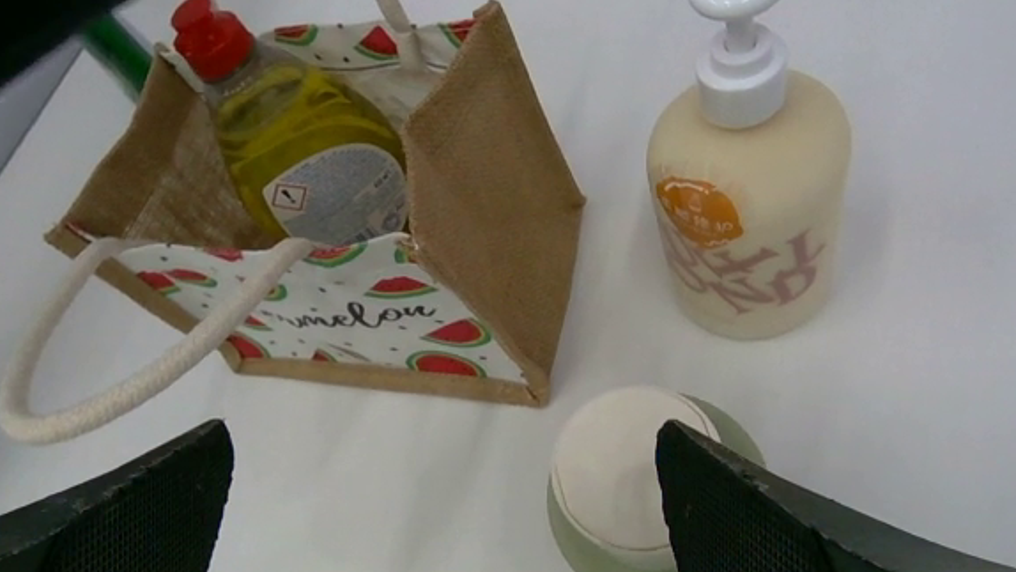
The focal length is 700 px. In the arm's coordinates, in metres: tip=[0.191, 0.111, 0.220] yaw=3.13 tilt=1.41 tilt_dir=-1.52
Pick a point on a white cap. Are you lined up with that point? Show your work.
White cap: at (606, 480)
Where the gripper would land if lowered vertically: (544, 527)
Gap right in the image ≈ 0.025 m
Gap up in the image ≈ 0.004 m
Image right, in the arm's axes = (cos(yaw), sin(yaw)) = (cos(3.13), sin(3.13)) = (-1.000, 0.012)
Image up, in the arm's axes = (-sin(yaw), cos(yaw)) = (-0.012, -1.000)
Move = gap right · image right + gap up · image up = 0.025 · (-1.000, 0.012) + 0.004 · (-0.012, -1.000) = (-0.025, -0.004) m
Target = tip + move = (0.191, 0.111) + (-0.025, -0.004) = (0.166, 0.107) m
Distance to move = √((-0.025)² + (-0.004)²) = 0.025 m
Lined up (within 0.02 m)? 0.025 ≥ 0.02, so no
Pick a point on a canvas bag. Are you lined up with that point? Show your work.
Canvas bag: at (480, 310)
Where the gripper would land if lowered vertically: (544, 527)
Gap right in the image ≈ -0.027 m
Gap up in the image ≈ 0.099 m
Image right, in the arm's axes = (cos(yaw), sin(yaw)) = (cos(3.13), sin(3.13)) = (-1.000, 0.012)
Image up, in the arm's axes = (-sin(yaw), cos(yaw)) = (-0.012, -1.000)
Move = gap right · image right + gap up · image up = -0.027 · (-1.000, 0.012) + 0.099 · (-0.012, -1.000) = (0.026, -0.099) m
Target = tip + move = (0.191, 0.111) + (0.026, -0.099) = (0.217, 0.012) m
Distance to move = √(0.026² + (-0.099)²) = 0.102 m
Lined up (within 0.02 m)? 0.102 ≥ 0.02, so no
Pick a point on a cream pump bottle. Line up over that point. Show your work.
Cream pump bottle: at (751, 151)
Where the gripper would land if lowered vertically: (544, 527)
Gap right in the image ≈ 0.087 m
Gap up in the image ≈ 0.126 m
Image right, in the arm's axes = (cos(yaw), sin(yaw)) = (cos(3.13), sin(3.13)) = (-1.000, 0.012)
Image up, in the arm's axes = (-sin(yaw), cos(yaw)) = (-0.012, -1.000)
Move = gap right · image right + gap up · image up = 0.087 · (-1.000, 0.012) + 0.126 · (-0.012, -1.000) = (-0.089, -0.125) m
Target = tip + move = (0.191, 0.111) + (-0.089, -0.125) = (0.102, -0.014) m
Distance to move = √((-0.089)² + (-0.125)²) = 0.153 m
Already lined up (within 0.02 m)? 0.153 ≥ 0.02, so no
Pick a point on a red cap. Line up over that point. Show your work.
Red cap: at (213, 38)
Where the gripper would land if lowered vertically: (544, 527)
Gap right in the image ≈ -0.112 m
Gap up in the image ≈ 0.201 m
Image right, in the arm's axes = (cos(yaw), sin(yaw)) = (cos(3.13), sin(3.13)) = (-1.000, 0.012)
Image up, in the arm's axes = (-sin(yaw), cos(yaw)) = (-0.012, -1.000)
Move = gap right · image right + gap up · image up = -0.112 · (-1.000, 0.012) + 0.201 · (-0.012, -1.000) = (0.110, -0.202) m
Target = tip + move = (0.191, 0.111) + (0.110, -0.202) = (0.301, -0.091) m
Distance to move = √(0.110² + (-0.202)²) = 0.230 m
Already lined up (within 0.02 m)? 0.230 ≥ 0.02, so no
